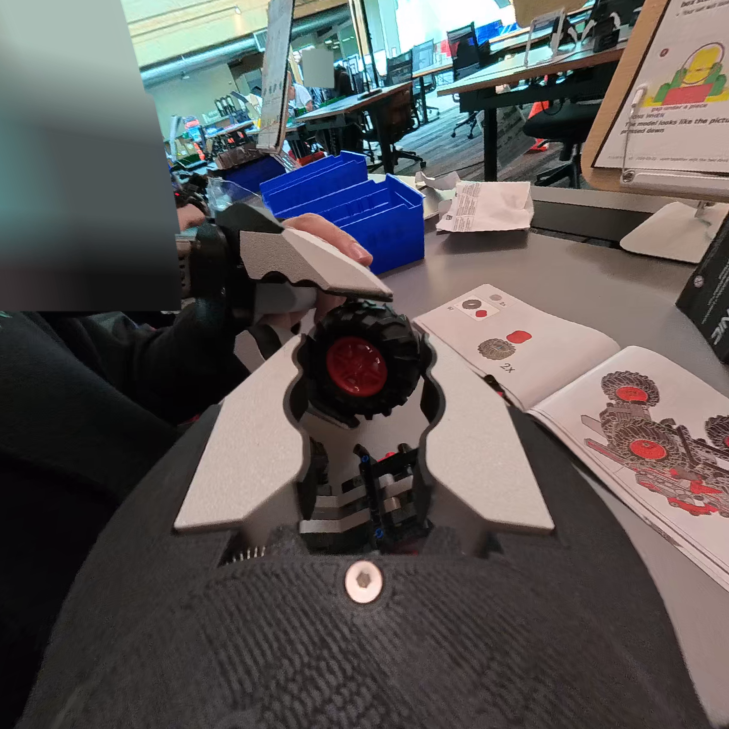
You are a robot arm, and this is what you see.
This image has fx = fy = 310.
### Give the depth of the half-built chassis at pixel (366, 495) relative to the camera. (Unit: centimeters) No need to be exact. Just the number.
21

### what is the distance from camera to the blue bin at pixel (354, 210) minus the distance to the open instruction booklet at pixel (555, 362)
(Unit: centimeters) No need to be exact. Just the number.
35

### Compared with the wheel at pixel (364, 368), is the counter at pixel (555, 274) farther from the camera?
Yes.

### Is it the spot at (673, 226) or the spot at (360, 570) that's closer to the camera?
spot at (360, 570)

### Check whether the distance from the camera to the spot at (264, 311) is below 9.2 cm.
No.

